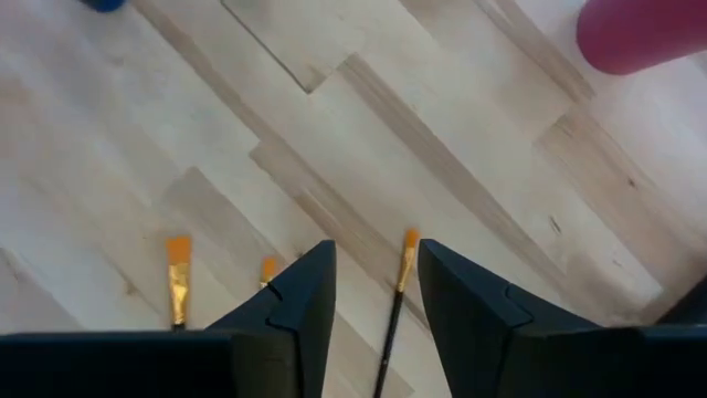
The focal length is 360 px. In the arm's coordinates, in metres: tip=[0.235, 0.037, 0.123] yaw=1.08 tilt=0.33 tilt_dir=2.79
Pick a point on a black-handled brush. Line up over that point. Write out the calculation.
Black-handled brush: at (400, 281)
Going straight down, the gripper lands at: (377, 216)
Error right in the picture: about 0.016 m
Error up in the picture: about -0.044 m
Picture right, in the arm's axes = (cos(yaw), sin(yaw)) = (cos(1.08), sin(1.08)) = (0.471, 0.882)
Picture up, in the arm's axes = (-sin(yaw), cos(yaw)) = (-0.882, 0.471)
Move = error right * picture right + error up * picture up = 0.016 * (0.471, 0.882) + (-0.044) * (-0.882, 0.471) = (0.046, -0.007) m
Target = tip + move = (0.235, 0.037) + (0.046, -0.007) = (0.281, 0.030) m
Distance to move = sqrt(0.046^2 + (-0.007)^2) = 0.047 m
Already lined up (within 0.02 m)? 0.047 >= 0.02, so no
